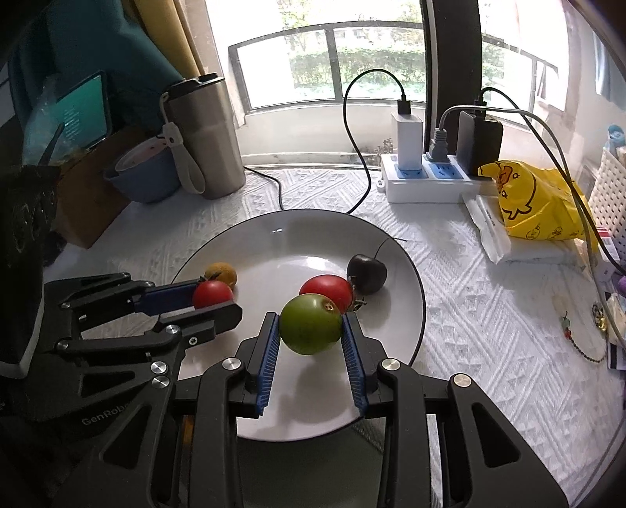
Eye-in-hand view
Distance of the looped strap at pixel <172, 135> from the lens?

Approx. 8.6 inches

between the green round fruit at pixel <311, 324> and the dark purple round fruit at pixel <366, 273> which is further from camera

The dark purple round fruit

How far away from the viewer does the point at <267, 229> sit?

Approx. 8.2 inches

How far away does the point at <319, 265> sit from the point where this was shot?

Approx. 7.5 inches

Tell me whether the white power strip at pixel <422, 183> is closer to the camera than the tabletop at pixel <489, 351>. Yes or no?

No

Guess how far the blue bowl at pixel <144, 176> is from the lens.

Approx. 10.8 inches

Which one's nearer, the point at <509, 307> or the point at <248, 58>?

The point at <509, 307>

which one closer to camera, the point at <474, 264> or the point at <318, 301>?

The point at <318, 301>

